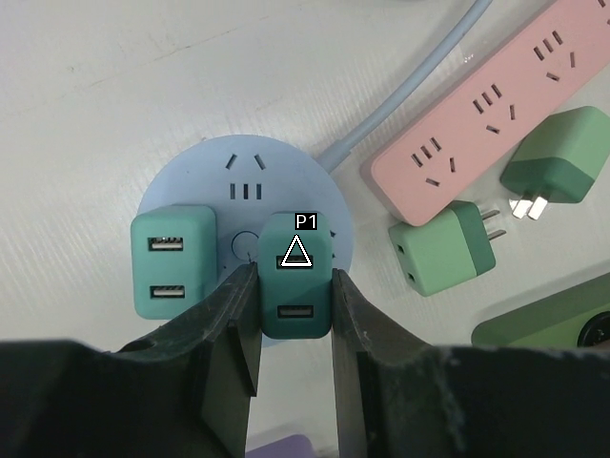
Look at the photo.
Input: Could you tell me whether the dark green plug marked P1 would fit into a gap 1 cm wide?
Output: no
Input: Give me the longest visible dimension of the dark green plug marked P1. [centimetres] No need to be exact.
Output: approx. 5 cm
